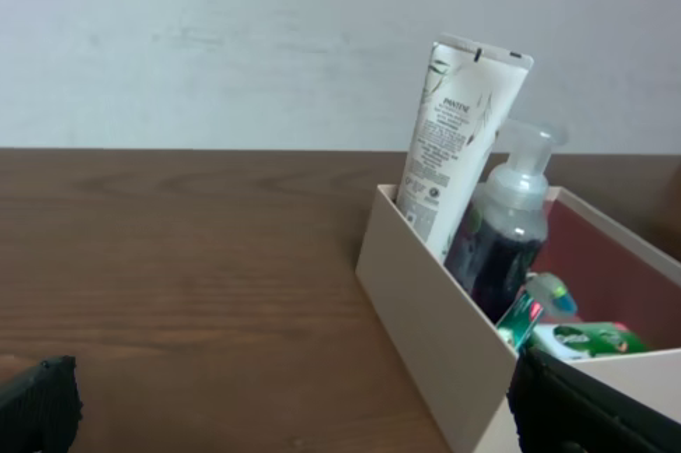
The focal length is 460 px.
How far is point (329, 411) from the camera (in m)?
0.285
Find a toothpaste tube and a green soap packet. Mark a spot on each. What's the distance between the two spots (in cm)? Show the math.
Toothpaste tube: pixel (476, 70), depth: about 29.4 cm
Green soap packet: pixel (572, 341), depth: about 32.8 cm
Gap in the image plane: about 20.5 cm
Depth gap = 32.8 - 29.4 = 3.4 cm
Total distance = sqrt(gap in the image plane^2 + depth gap^2) = sqrt(20.5^2 + 3.4^2) = 20.8 cm
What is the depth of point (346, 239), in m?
0.464
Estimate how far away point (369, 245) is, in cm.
38.0
